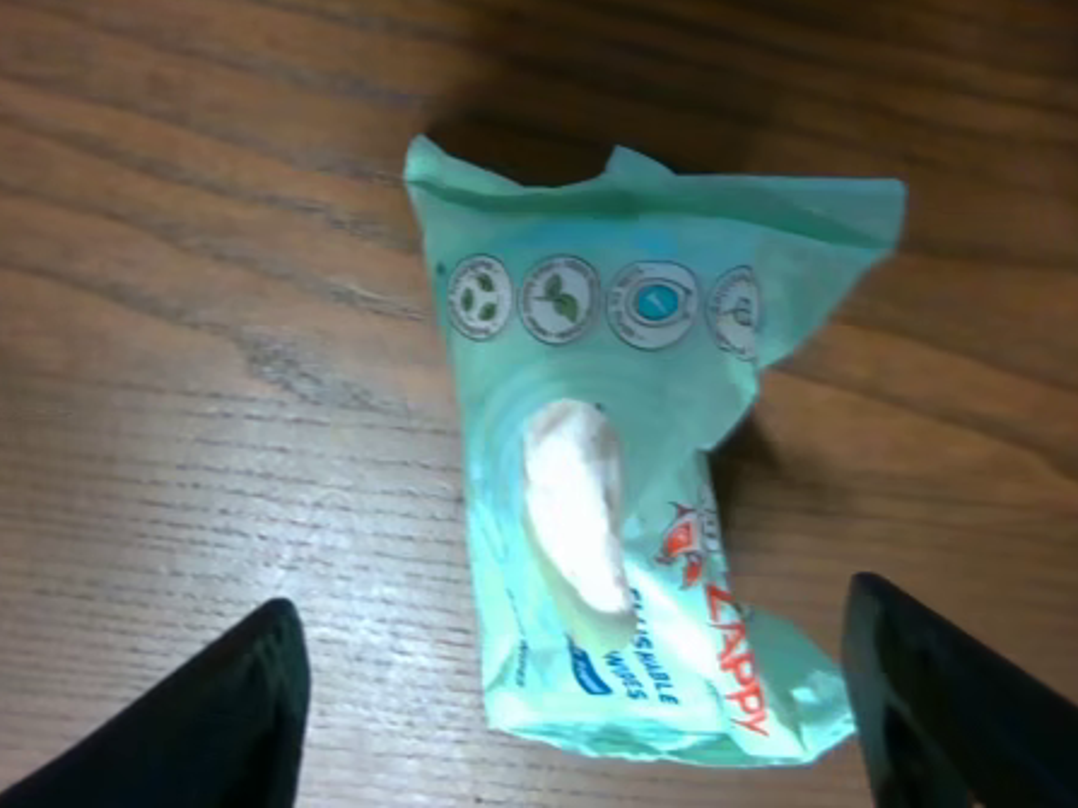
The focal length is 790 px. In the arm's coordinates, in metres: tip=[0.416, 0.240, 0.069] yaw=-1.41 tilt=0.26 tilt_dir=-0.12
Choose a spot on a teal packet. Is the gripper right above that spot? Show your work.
Teal packet: at (635, 285)
Where the gripper would land: (544, 582)
Gap right in the picture: about 0.014 m
Gap up in the picture: about 0.043 m
Picture right, in the arm's axes = (cos(yaw), sin(yaw)) = (cos(-1.41), sin(-1.41)) = (0.160, -0.987)
Picture up, in the arm's axes = (-sin(yaw), cos(yaw)) = (0.987, 0.160)
Move = gap right * picture right + gap up * picture up = 0.014 * (0.160, -0.987) + 0.043 * (0.987, 0.160) = (0.045, -0.007) m
Target = tip + move = (0.416, 0.240) + (0.045, -0.007) = (0.461, 0.233) m
Length of the move = sqrt(0.045^2 + (-0.007)^2) = 0.046 m
Lined up (within 0.02 m)? 0.046 >= 0.02, so no
